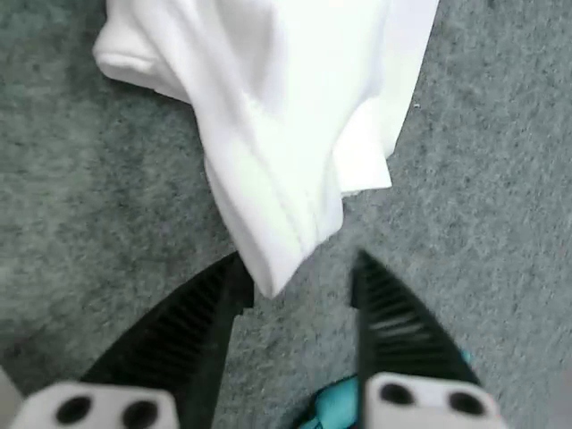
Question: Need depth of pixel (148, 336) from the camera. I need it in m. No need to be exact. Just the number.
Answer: 0.09

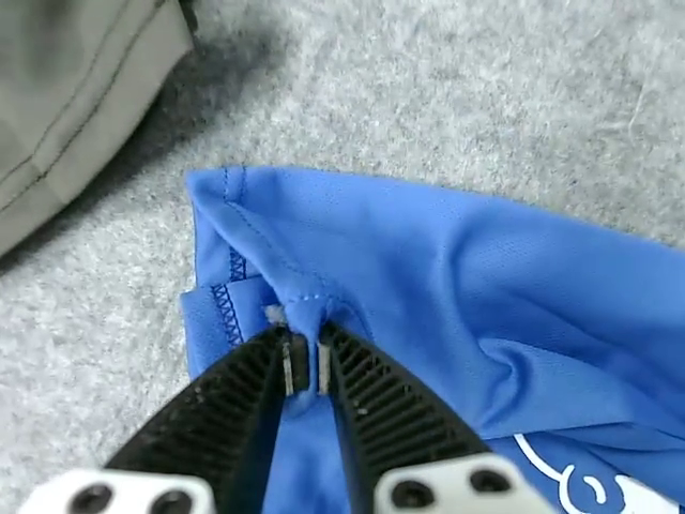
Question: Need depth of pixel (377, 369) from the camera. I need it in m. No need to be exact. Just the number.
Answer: 0.11

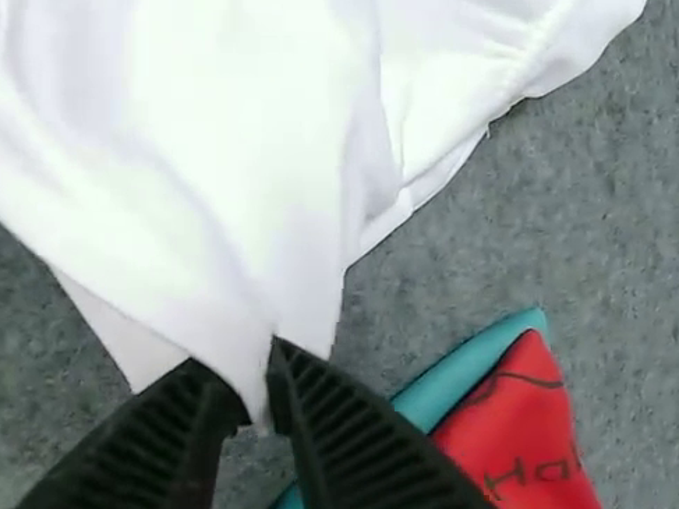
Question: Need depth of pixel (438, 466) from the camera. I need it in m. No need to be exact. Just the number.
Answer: 0.09

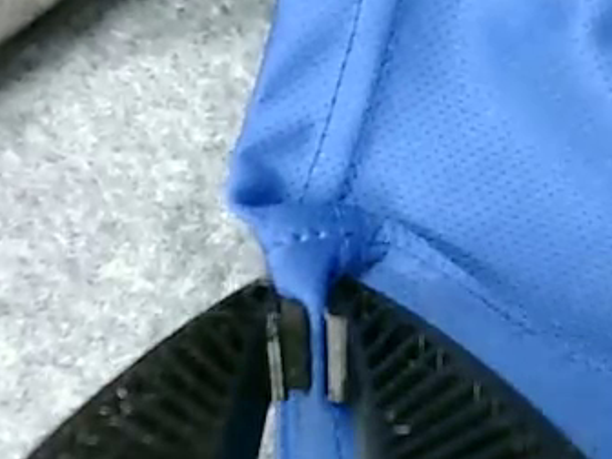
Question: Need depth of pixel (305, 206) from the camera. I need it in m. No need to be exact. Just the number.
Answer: 0.13

